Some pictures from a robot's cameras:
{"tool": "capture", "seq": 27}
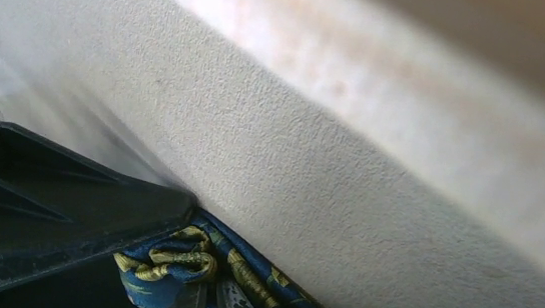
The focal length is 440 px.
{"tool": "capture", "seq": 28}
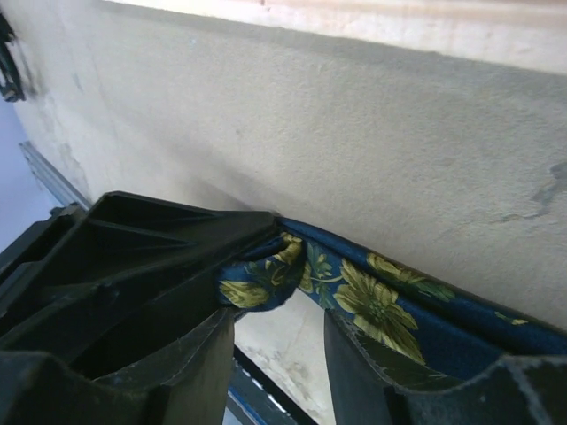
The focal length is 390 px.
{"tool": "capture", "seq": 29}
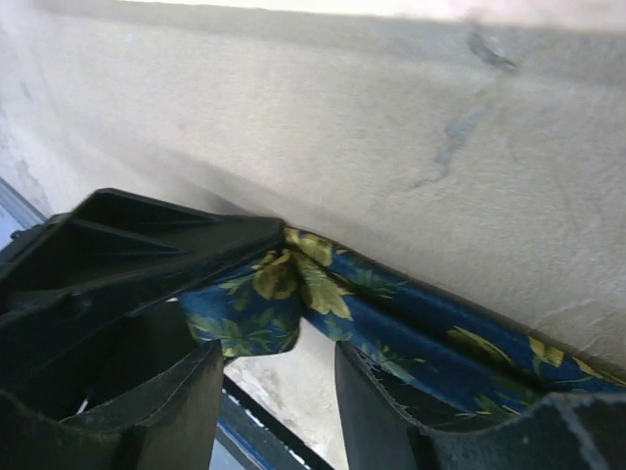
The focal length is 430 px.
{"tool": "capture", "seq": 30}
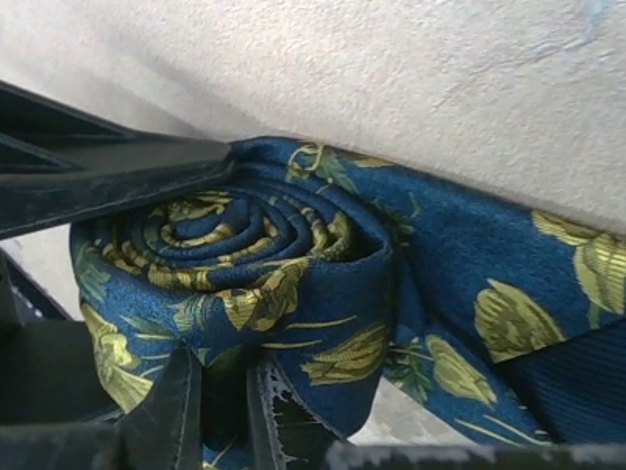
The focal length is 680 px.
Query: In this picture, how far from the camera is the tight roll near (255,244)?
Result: I'd estimate 0.151m.
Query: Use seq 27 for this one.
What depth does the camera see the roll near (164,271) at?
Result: It's 0.138m away.
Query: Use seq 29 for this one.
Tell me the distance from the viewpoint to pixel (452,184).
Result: The camera is 0.115m from pixel (452,184).
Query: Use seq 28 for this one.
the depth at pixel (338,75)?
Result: About 0.123m.
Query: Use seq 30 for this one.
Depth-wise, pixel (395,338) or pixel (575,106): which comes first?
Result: Pixel (575,106) sits closer.
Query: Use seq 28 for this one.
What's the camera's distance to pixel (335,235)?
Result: I'd say 0.160m.
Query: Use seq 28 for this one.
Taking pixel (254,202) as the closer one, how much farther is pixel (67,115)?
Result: By about 0.185m.
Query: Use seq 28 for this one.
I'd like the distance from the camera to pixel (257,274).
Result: Pixel (257,274) sits about 0.162m away.
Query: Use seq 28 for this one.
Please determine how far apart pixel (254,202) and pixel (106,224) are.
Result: 0.069m
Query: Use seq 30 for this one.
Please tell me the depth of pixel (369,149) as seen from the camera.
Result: 0.159m or so.
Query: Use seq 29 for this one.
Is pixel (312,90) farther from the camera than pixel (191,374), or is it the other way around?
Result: I'd go with pixel (312,90).
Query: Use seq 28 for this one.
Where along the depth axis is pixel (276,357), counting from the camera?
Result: Somewhere near 0.268m.
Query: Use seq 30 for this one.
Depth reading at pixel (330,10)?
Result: Roughly 0.147m.
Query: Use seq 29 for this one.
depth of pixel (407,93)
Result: 0.111m or so.
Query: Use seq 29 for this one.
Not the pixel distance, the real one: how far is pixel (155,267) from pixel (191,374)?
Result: It comes to 0.057m.
